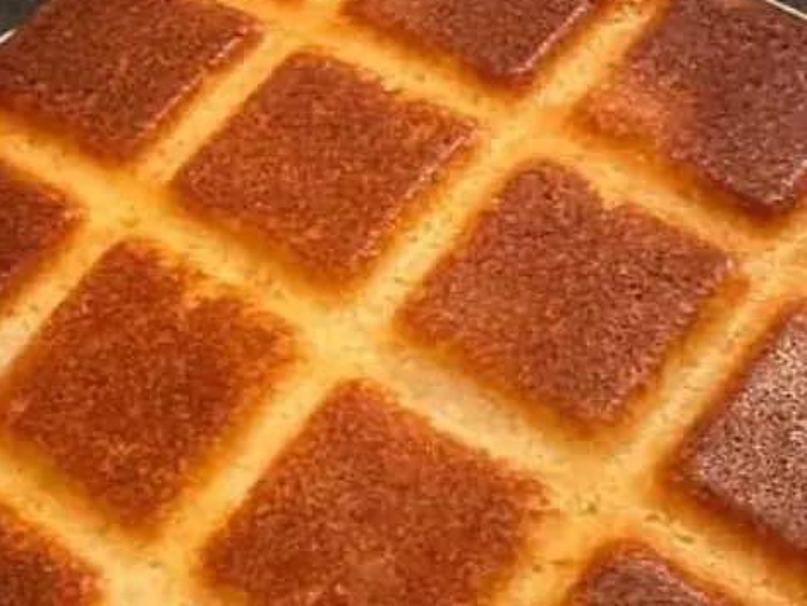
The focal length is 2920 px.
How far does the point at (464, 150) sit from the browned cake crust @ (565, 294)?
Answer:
4.3 cm
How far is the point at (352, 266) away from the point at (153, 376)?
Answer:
4.4 cm
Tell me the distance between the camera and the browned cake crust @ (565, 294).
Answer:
54.6 cm
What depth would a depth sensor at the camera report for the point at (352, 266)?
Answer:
55.9 cm
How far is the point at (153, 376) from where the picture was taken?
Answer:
55.0 cm
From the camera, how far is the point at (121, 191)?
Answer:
58.8 cm
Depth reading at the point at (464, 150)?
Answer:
57.5 cm
